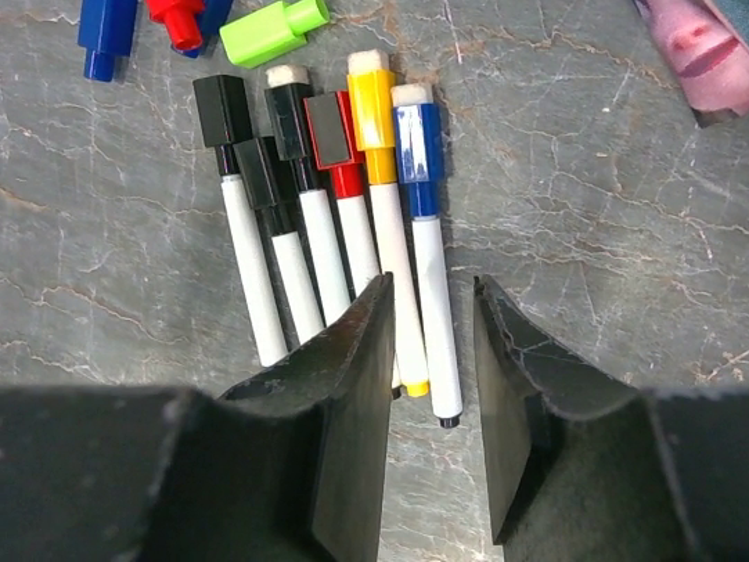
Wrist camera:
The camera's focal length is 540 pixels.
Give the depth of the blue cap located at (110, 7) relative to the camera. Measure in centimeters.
18.4cm.

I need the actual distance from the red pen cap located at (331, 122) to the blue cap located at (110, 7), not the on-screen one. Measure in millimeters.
92mm.

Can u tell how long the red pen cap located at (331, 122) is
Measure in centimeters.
3.3cm.

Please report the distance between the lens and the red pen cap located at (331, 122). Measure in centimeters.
16.9cm.

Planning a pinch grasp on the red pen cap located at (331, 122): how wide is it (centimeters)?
1.4cm.

